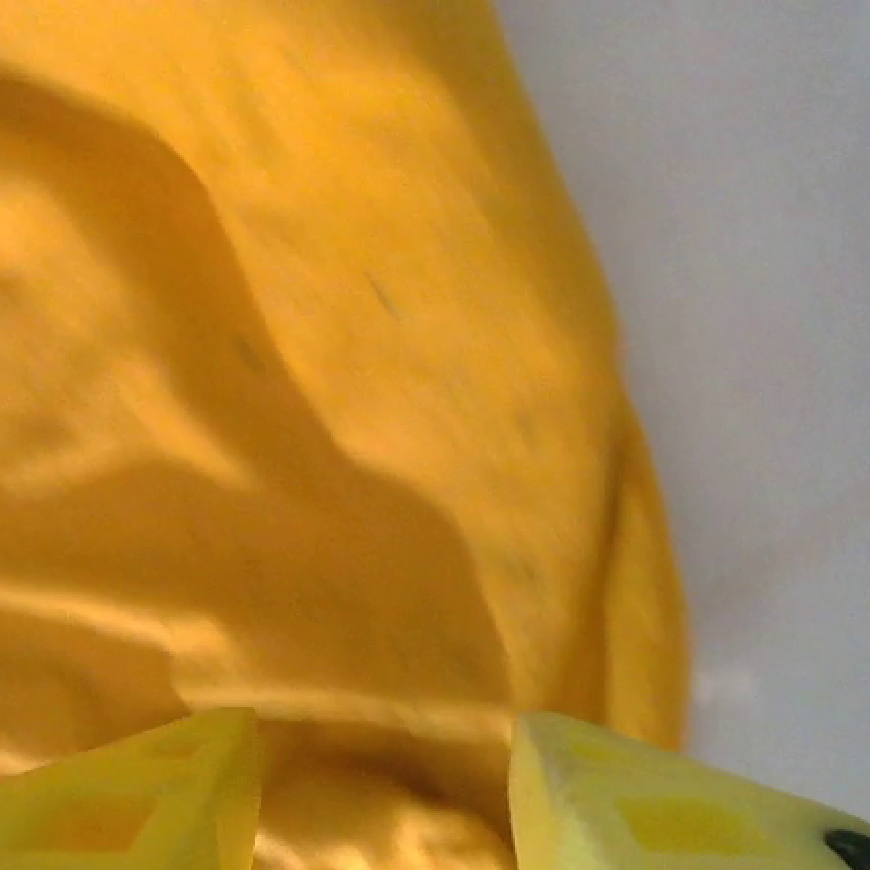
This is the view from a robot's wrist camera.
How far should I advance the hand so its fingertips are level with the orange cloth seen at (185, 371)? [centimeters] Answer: 9.3
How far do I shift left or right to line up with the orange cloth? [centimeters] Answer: 4.4 left
